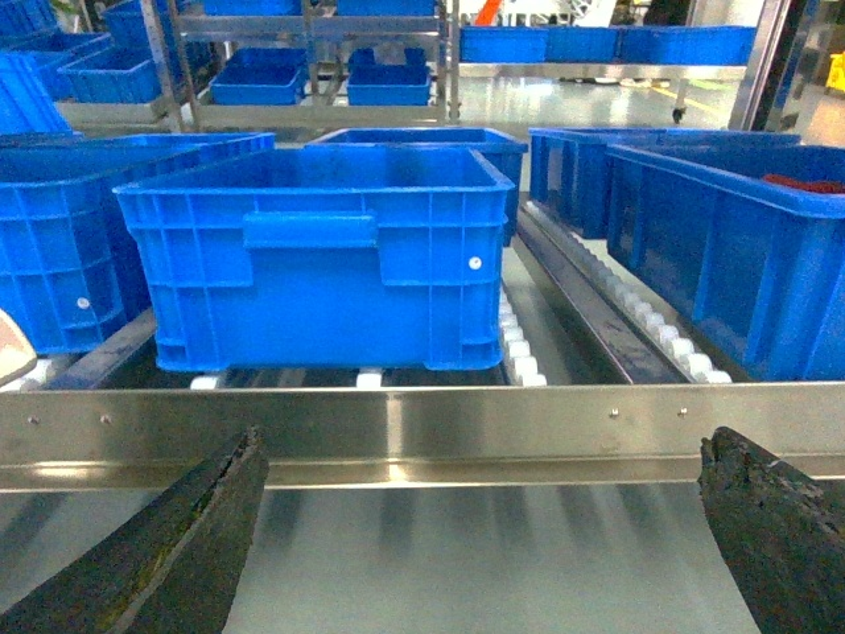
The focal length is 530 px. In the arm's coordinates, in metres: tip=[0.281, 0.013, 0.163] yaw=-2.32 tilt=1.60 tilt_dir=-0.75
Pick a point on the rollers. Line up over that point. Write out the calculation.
Rollers: pixel (522, 358)
Going straight down, the gripper lands: below the picture
Error right in the picture ~ 0.080 m
Error up in the picture ~ 0.361 m
Picture right, in the arm's axes = (cos(yaw), sin(yaw)) = (cos(-2.32), sin(-2.32)) = (-0.681, -0.732)
Picture up, in the arm's axes = (-sin(yaw), cos(yaw)) = (0.732, -0.681)
Move = error right * picture right + error up * picture up = 0.080 * (-0.681, -0.732) + 0.361 * (0.732, -0.681) = (0.210, -0.304) m
New position = tip + move = (0.281, 0.013) + (0.210, -0.304) = (0.491, -0.291) m
Length of the move = sqrt(0.210**2 + (-0.304)**2) = 0.369 m
Lined up before moving (within 0.02 m)? 0.369 >= 0.02, so no
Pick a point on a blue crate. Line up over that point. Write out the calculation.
Blue crate: pixel (324, 258)
Going straight down, the gripper lands: below the picture
Error right in the picture ~ -0.097 m
Error up in the picture ~ 0.326 m
Picture right, in the arm's axes = (cos(yaw), sin(yaw)) = (cos(-2.32), sin(-2.32)) = (-0.681, -0.732)
Picture up, in the arm's axes = (-sin(yaw), cos(yaw)) = (0.732, -0.681)
Move = error right * picture right + error up * picture up = -0.097 * (-0.681, -0.732) + 0.326 * (0.732, -0.681) = (0.305, -0.151) m
New position = tip + move = (0.281, 0.013) + (0.305, -0.151) = (0.586, -0.138) m
Length of the move = sqrt(0.305**2 + (-0.151)**2) = 0.340 m
Lined up before moving (within 0.02 m)? 0.340 >= 0.02, so no
